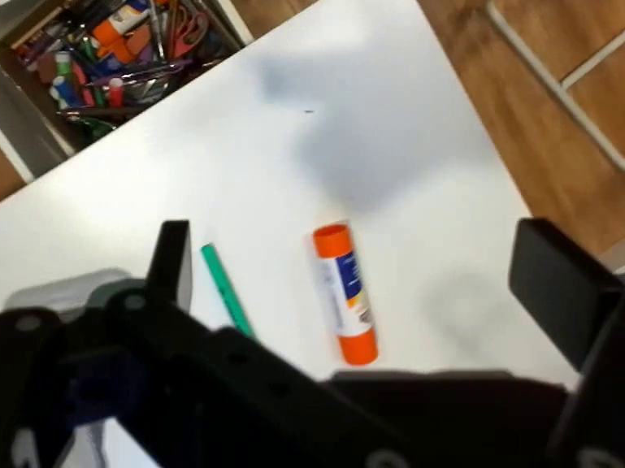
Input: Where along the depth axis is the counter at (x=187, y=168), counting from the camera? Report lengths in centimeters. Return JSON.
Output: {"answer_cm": 44.5}
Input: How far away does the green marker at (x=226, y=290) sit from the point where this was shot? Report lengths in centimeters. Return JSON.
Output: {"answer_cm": 44.9}
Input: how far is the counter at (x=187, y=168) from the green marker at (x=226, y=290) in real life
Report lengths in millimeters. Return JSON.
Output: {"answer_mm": 96}
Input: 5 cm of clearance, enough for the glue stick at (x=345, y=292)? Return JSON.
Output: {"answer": true}
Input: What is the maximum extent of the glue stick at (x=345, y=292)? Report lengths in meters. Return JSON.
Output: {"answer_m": 0.108}
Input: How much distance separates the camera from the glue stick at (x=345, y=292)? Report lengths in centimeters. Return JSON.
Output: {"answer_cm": 43.0}
